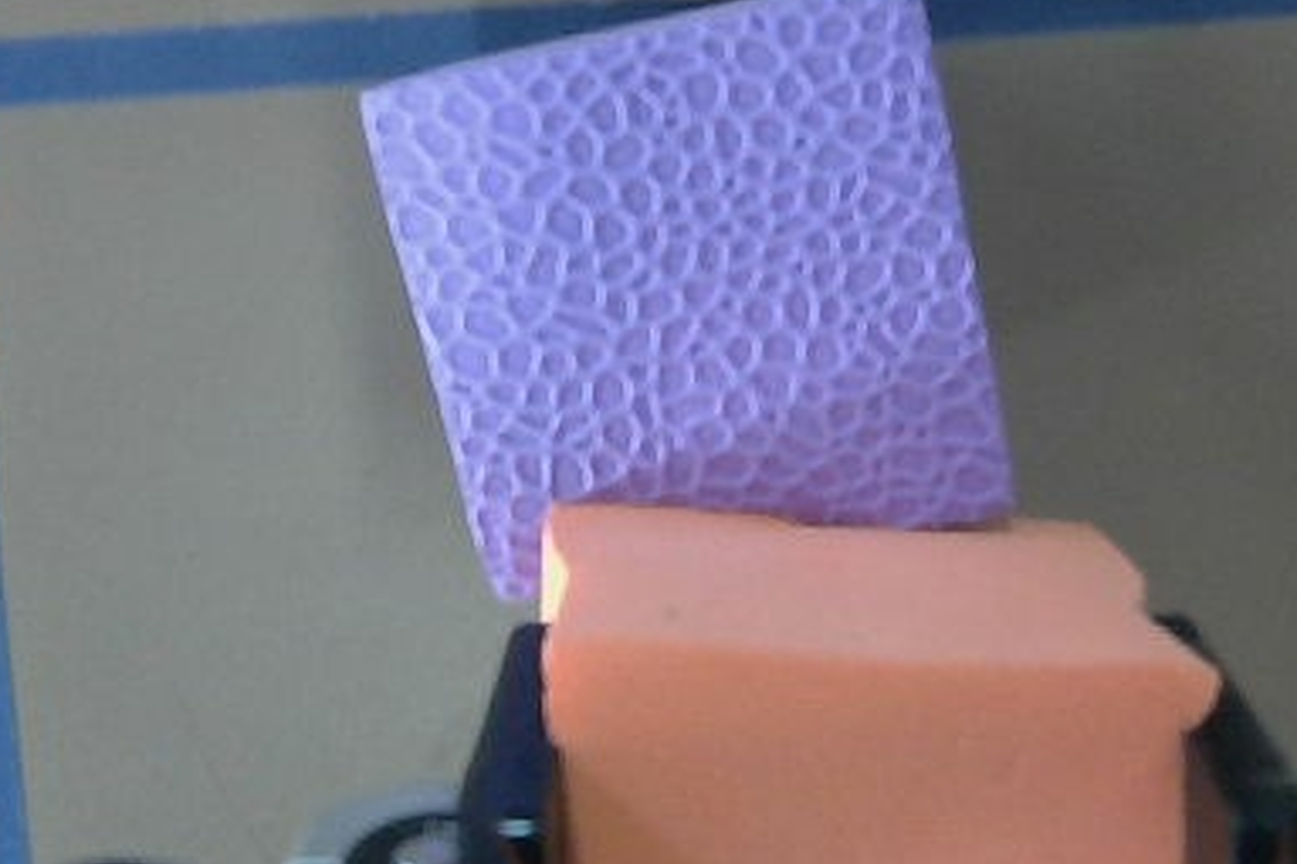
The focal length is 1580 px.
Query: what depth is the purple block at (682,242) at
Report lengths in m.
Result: Approximately 0.172 m.
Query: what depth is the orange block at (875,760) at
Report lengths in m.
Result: Approximately 0.128 m.
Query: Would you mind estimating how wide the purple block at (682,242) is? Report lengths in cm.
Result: Something like 6.0 cm.
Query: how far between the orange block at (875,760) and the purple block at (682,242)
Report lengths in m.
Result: My estimate is 0.065 m.
